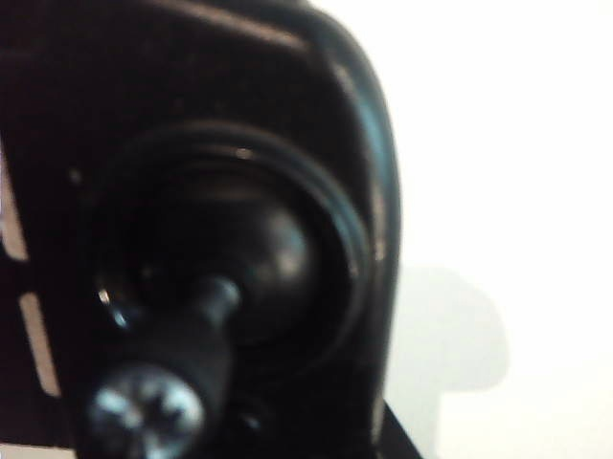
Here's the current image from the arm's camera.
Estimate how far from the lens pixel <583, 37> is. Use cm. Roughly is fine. 7
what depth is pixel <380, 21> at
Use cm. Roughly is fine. 7
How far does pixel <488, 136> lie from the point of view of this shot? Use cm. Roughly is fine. 8
